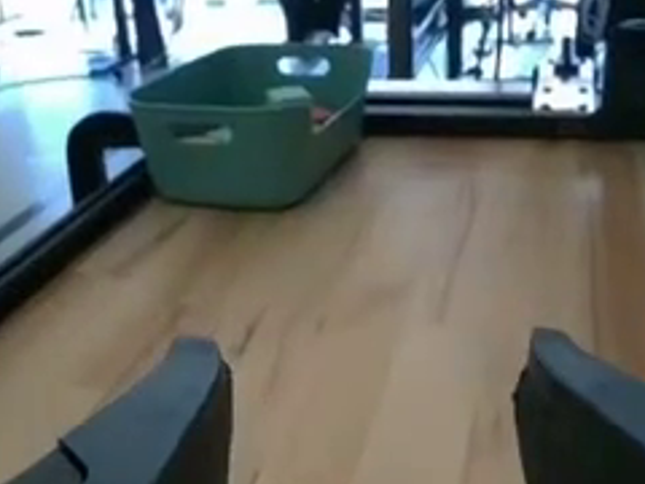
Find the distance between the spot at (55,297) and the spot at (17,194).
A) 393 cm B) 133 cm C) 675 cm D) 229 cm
D
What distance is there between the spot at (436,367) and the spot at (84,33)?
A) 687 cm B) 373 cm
B
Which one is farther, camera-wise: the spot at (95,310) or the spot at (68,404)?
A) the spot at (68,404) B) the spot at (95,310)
B
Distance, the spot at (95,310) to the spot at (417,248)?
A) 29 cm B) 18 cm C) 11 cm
B
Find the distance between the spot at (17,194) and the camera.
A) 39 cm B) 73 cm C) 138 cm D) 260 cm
D
